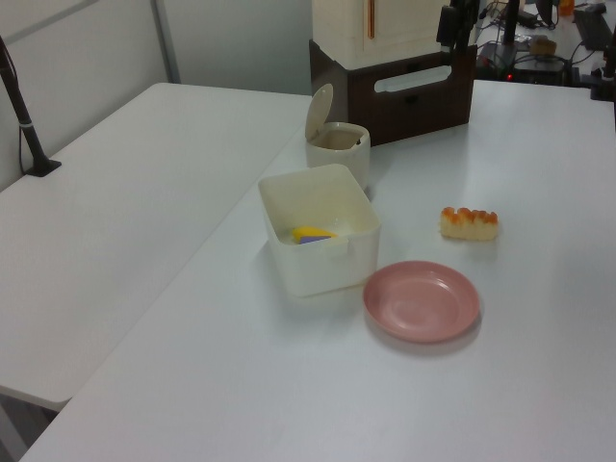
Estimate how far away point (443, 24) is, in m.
1.000
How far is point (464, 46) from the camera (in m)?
1.116
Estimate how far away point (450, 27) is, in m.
0.995
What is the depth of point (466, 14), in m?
1.019
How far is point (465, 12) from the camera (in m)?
1.021
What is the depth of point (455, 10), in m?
0.983
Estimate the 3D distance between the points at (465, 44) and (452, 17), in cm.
13.7
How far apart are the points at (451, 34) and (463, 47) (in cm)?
12.6
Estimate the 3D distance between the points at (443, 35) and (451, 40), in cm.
2.8
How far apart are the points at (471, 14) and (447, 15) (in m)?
0.087
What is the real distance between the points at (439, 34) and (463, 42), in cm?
12.6
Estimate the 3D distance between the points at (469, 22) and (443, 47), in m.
0.092
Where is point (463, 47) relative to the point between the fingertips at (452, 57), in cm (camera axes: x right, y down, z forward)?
2.6, -2.6, 2.5
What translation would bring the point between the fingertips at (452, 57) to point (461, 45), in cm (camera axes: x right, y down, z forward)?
2.3, -2.9, 2.5
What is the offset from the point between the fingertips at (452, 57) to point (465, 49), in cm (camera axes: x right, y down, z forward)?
3.0, -2.2, 2.5
